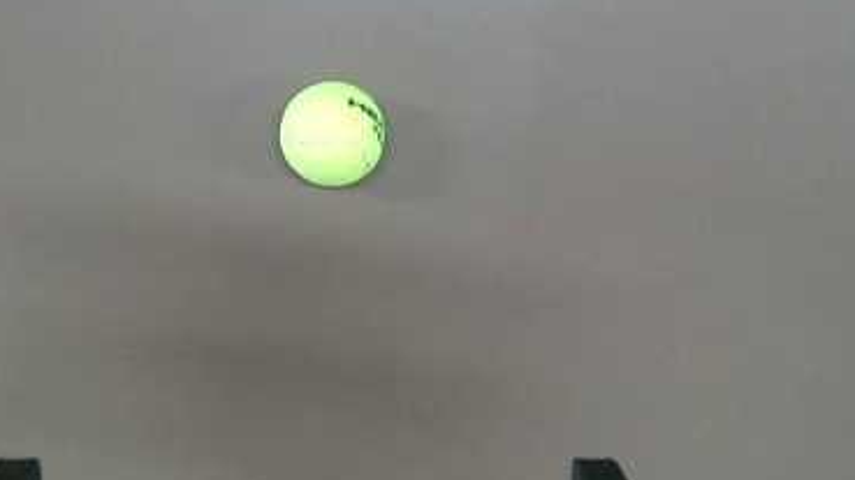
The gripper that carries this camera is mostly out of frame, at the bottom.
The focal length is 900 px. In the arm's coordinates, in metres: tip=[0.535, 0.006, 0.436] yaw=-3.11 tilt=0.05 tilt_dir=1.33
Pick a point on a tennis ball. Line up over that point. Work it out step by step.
Tennis ball: at (330, 133)
Going straight down, the gripper lands at: (357, 150)
Offset right in the image ≈ -0.017 m
Offset up in the image ≈ 0.012 m
Image right, in the arm's axes = (cos(yaw), sin(yaw)) = (cos(-3.11), sin(-3.11)) = (-1.000, -0.032)
Image up, in the arm's axes = (-sin(yaw), cos(yaw)) = (0.032, -1.000)
Move = offset right * image right + offset up * image up = -0.017 * (-1.000, -0.032) + 0.012 * (0.032, -1.000) = (0.017, -0.011) m
Target = tip + move = (0.535, 0.006) + (0.017, -0.011) = (0.552, -0.005) m
Length of the move = sqrt(0.017^2 + (-0.011)^2) = 0.02025 m
Lined up before moving (within 0.02 m)? 0.02025 >= 0.02, so no
